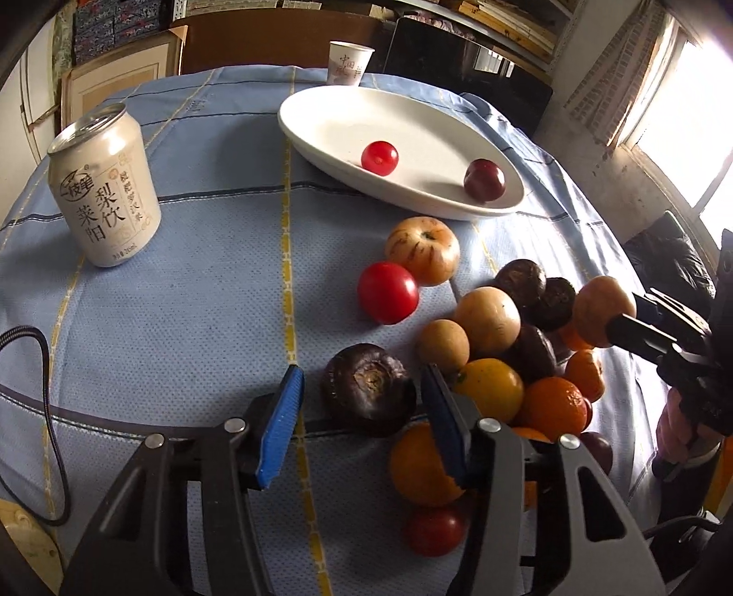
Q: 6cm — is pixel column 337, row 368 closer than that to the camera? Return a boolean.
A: false
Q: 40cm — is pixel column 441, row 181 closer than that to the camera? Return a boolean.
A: true
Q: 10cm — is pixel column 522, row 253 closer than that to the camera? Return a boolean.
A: false
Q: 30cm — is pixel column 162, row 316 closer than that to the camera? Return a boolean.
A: true
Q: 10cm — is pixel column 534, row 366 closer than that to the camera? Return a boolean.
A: false
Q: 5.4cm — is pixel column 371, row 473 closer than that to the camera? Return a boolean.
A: false
